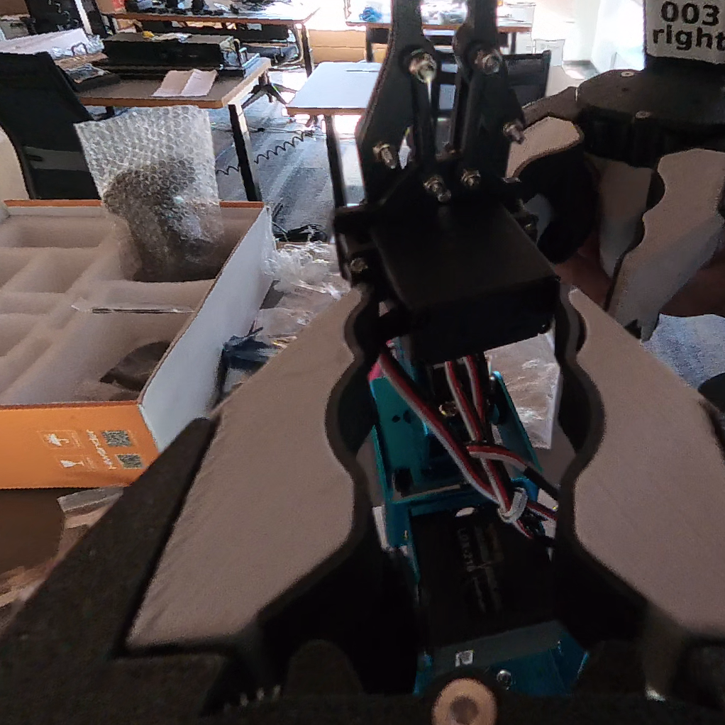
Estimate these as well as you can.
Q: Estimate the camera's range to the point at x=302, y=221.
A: 3193 mm
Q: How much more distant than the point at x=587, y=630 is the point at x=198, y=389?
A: 444 mm
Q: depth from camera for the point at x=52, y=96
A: 2138 mm
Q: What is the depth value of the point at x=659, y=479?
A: 74 mm
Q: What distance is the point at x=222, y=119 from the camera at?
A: 4509 mm
